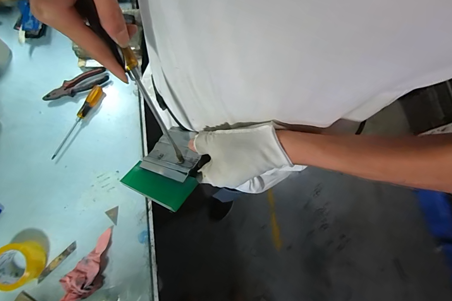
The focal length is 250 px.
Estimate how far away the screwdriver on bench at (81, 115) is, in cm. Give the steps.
Edges: (96, 85), (53, 159)
Real size parallel to the image plane ≈ 24.5 cm
Size in pixels = √((96 − 53)² + (159 − 85)²) = 86 px
Distance = focal length × real size ÷ size in pixels = 250 × 24.5 ÷ 86 = 71.2 cm
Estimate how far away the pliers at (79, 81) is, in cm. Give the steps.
Edges: (43, 100), (107, 71)
Real size parallel to the image plane ≈ 20.8 cm
Size in pixels = √((107 − 43)² + (100 − 71)²) = 70 px
Distance = focal length × real size ÷ size in pixels = 250 × 20.8 ÷ 70 = 74.3 cm
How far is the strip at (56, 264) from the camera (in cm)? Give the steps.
Edges: (37, 280), (76, 243)
Real size parallel to the image plane ≈ 13.8 cm
Size in pixels = √((76 − 37)² + (280 − 243)²) = 54 px
Distance = focal length × real size ÷ size in pixels = 250 × 13.8 ÷ 54 = 63.9 cm
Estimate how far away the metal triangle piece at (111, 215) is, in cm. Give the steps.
Edges: (115, 206), (114, 225)
Real size parallel to the image plane ≈ 5.1 cm
Size in pixels = √((115 − 114)² + (225 − 206)²) = 19 px
Distance = focal length × real size ÷ size in pixels = 250 × 5.1 ÷ 19 = 67.1 cm
